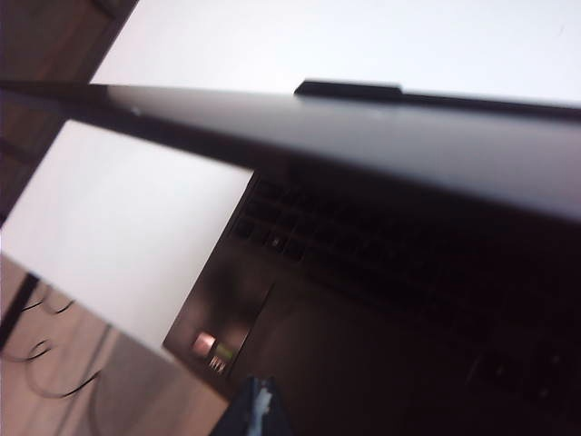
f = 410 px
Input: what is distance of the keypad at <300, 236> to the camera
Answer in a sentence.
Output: In this image, the depth of the keypad at <300, 236> is roughly 0.311 m.
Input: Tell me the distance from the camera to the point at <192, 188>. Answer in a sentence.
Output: In camera coordinates, the point at <192, 188> has a depth of 0.436 m.
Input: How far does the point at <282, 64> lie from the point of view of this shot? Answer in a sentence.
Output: From the lens, the point at <282, 64> is about 0.448 m away.
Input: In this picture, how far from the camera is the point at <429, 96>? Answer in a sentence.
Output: The estimated depth of the point at <429, 96> from the camera is 0.328 m.
